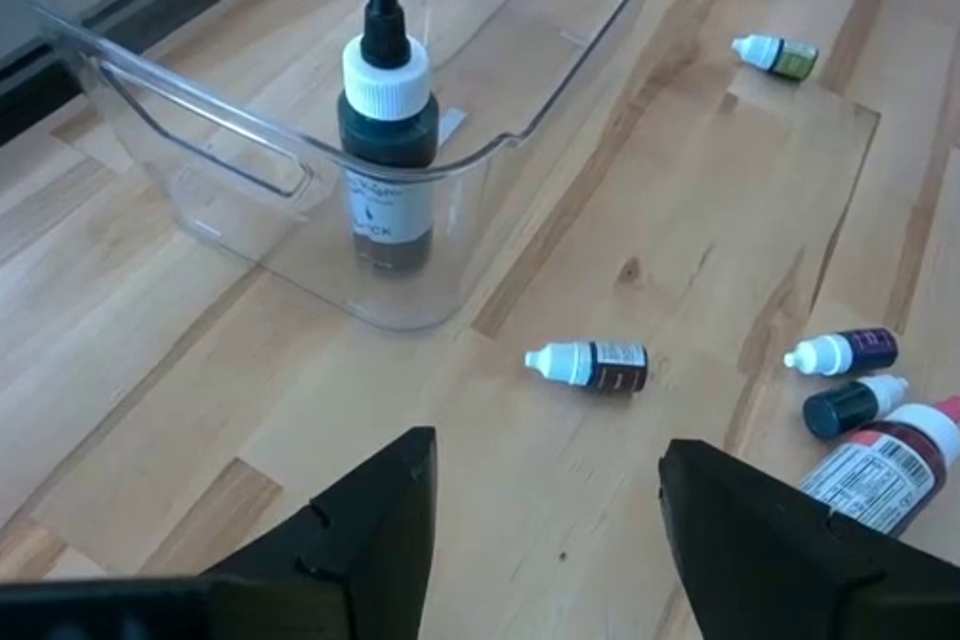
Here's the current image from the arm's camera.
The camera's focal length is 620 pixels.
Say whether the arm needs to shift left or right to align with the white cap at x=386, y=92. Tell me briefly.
For the white cap at x=386, y=92, it's left.
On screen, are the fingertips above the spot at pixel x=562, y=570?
Yes.
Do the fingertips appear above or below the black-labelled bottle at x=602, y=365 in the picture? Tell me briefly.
In the picture, the fingertips are below the black-labelled bottle at x=602, y=365.
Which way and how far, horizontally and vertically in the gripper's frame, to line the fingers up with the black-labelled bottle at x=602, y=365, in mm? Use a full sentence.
The gripper should go 30 mm to the right and 35 mm down.
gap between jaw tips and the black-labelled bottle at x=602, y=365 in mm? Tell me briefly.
141 mm.
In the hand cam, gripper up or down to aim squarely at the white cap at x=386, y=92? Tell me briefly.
I'd say up.
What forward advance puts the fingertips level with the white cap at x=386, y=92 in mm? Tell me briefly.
Close to 113 mm.
